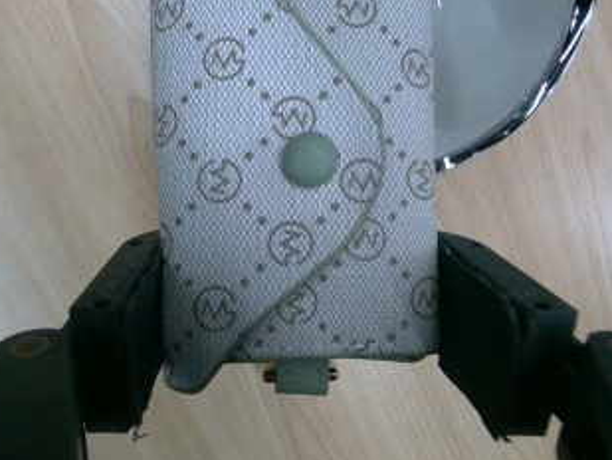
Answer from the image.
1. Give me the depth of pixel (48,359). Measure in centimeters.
As far as I can tell, pixel (48,359) is 5.9 centimetres from the camera.
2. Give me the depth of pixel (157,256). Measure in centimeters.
As far as I can tell, pixel (157,256) is 8.4 centimetres from the camera.
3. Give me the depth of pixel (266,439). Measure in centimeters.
As far as I can tell, pixel (266,439) is 22.9 centimetres from the camera.
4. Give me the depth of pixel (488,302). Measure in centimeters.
As far as I can tell, pixel (488,302) is 7.7 centimetres from the camera.
